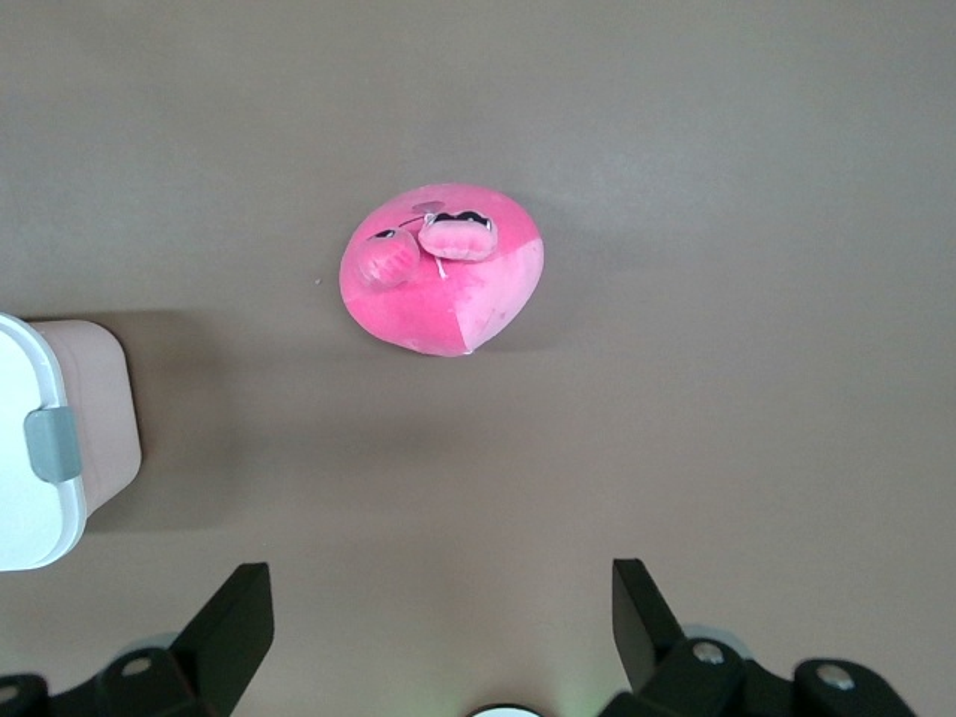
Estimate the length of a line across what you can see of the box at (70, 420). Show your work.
Physical span: about 22.1 cm
Opposite edges: (70, 320), (70, 547)
Apparent span = 547 - 320 = 227 px
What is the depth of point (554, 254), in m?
0.594
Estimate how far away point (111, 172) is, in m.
0.599
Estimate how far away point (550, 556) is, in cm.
65.7
